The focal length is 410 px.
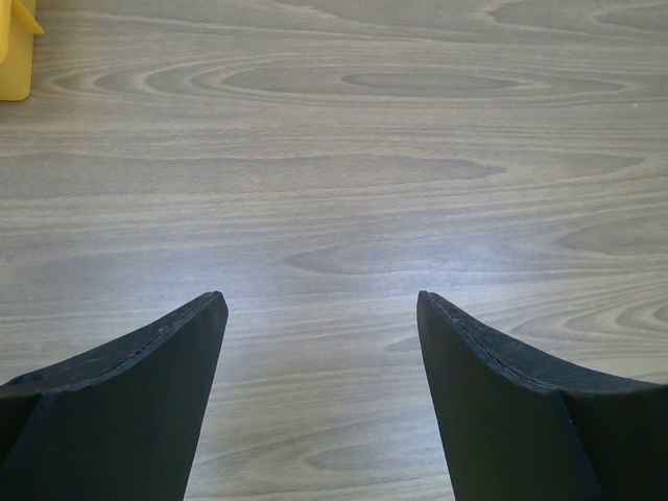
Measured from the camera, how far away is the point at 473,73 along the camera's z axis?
350 millimetres

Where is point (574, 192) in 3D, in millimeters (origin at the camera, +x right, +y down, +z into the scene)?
(199, -54, 340)

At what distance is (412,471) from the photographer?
10.86 inches

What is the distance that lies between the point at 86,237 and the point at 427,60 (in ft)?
0.986

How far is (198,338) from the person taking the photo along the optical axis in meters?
0.124

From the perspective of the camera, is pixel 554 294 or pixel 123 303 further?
pixel 554 294

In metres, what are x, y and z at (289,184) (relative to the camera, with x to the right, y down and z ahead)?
(-0.035, -0.054, 0.305)

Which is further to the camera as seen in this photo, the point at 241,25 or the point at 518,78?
the point at 518,78

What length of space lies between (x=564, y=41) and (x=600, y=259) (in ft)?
0.673

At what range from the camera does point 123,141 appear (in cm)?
29.4

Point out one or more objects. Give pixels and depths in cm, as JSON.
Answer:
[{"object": "wooden table", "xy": [343, 157], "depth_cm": 31.6}]

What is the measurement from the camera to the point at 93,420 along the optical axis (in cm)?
7.0

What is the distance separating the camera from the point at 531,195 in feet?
1.094

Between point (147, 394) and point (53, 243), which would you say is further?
point (53, 243)

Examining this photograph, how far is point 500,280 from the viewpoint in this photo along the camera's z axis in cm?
31.4

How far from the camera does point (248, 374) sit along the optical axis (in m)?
0.274

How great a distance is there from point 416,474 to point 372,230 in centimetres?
17.3

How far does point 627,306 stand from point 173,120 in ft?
1.259
